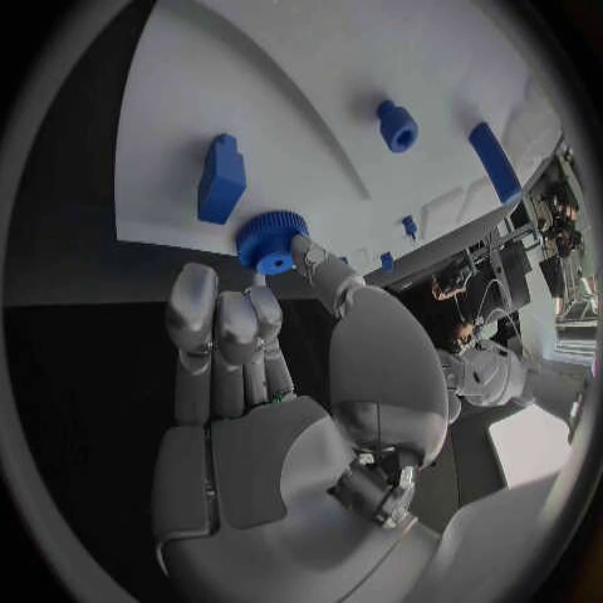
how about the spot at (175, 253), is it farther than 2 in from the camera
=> yes
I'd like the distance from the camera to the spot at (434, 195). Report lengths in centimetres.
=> about 12.5 cm
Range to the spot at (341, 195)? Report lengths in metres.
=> about 0.111 m
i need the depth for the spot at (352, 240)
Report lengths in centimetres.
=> about 18.7 cm
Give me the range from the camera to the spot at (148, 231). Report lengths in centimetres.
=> about 8.1 cm
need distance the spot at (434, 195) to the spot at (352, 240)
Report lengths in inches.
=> about 4.0 in
